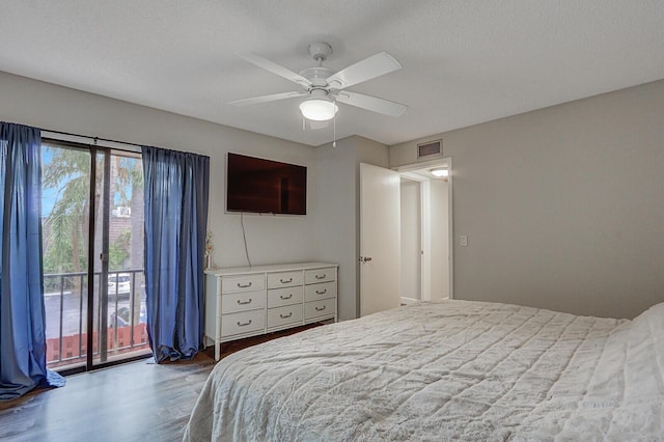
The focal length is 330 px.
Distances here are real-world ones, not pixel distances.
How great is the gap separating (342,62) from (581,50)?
1570 millimetres

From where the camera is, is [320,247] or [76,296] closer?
[76,296]

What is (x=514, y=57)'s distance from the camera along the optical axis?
7.45ft

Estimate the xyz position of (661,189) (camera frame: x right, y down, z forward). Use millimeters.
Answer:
(2569, -247, 2574)

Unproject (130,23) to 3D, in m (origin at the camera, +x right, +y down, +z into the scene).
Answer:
(-1.17, -1.15, 1.92)

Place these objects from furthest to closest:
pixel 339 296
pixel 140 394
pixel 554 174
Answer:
pixel 339 296 → pixel 554 174 → pixel 140 394

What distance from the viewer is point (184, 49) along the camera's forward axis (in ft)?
7.16

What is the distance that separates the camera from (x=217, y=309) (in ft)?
10.5

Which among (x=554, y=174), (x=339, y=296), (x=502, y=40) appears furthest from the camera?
(x=339, y=296)

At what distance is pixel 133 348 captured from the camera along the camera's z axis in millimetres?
3260

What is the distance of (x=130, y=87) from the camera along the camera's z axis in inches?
109

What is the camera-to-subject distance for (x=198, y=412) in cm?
146

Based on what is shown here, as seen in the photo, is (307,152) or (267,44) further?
(307,152)

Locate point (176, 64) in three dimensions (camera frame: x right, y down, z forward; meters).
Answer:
(-1.12, -1.13, 2.39)

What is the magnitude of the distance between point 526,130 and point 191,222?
11.5 feet

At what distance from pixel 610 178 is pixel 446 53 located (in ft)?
6.10

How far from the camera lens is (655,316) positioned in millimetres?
1547

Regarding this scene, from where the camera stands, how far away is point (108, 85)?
8.99 feet

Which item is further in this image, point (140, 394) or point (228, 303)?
point (228, 303)

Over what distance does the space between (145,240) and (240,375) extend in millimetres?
2278

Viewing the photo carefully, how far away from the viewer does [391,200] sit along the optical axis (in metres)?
4.41

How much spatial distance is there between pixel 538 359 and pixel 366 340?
0.76 m

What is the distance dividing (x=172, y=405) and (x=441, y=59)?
10.2ft
